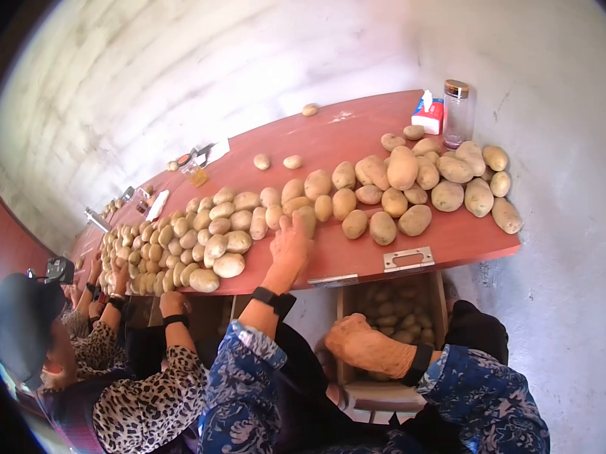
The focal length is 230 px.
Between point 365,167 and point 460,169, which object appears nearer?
point 460,169

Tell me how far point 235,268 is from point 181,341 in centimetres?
21.6

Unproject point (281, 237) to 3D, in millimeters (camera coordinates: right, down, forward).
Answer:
(-40, 19, 434)

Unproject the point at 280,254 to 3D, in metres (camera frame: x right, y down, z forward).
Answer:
(-0.039, 0.049, 0.407)

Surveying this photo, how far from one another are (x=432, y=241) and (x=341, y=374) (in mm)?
375

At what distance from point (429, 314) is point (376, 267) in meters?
0.36

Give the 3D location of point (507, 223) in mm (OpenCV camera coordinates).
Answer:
(411, -10, 336)

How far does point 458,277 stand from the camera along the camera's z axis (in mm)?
704

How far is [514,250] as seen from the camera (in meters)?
0.34

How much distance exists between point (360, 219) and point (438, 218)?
173mm

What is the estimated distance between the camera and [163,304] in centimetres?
45.8

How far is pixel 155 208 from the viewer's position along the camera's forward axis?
2.905 ft

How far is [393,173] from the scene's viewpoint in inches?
17.49

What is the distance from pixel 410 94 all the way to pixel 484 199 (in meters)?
0.62

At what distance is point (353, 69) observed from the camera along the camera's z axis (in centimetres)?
73.9

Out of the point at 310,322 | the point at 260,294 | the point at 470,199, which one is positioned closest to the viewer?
the point at 260,294

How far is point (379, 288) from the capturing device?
81.6 centimetres

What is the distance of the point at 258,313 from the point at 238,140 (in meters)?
0.86

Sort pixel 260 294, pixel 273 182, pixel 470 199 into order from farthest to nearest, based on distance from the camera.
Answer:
pixel 273 182 → pixel 470 199 → pixel 260 294

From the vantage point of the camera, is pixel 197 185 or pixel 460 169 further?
pixel 197 185

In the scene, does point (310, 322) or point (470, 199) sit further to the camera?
point (310, 322)

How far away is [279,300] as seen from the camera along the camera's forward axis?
0.42m

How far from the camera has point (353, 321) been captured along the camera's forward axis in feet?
1.09
